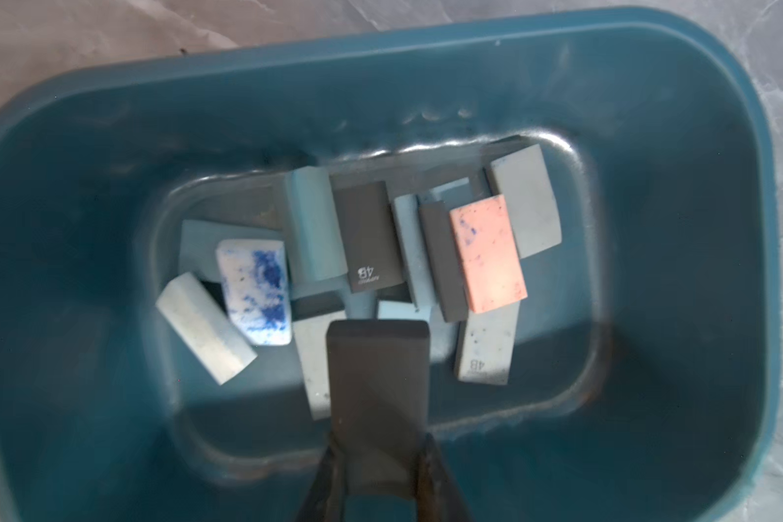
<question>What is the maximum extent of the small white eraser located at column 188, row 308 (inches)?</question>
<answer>The maximum extent of the small white eraser located at column 188, row 308 is roughly 1.7 in.</answer>
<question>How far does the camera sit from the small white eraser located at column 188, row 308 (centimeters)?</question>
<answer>Measured from the camera, the small white eraser located at column 188, row 308 is 13.4 cm away.</answer>
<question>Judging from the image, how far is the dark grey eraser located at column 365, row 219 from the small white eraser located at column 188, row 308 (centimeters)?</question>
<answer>From the dark grey eraser located at column 365, row 219 to the small white eraser located at column 188, row 308 it is 8.0 cm.</answer>
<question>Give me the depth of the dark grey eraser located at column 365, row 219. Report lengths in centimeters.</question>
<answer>From the viewpoint of this photo, the dark grey eraser located at column 365, row 219 is 14.7 cm away.</answer>
